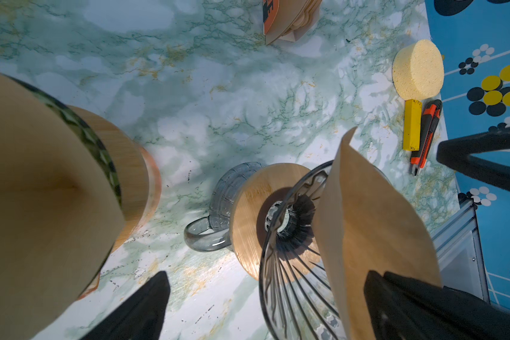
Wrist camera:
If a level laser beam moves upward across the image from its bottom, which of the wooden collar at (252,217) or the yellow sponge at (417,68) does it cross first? the wooden collar
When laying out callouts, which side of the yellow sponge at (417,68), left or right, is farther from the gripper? right
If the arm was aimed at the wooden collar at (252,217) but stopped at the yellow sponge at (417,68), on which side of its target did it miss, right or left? right
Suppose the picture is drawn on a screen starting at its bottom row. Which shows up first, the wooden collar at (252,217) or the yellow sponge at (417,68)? the wooden collar
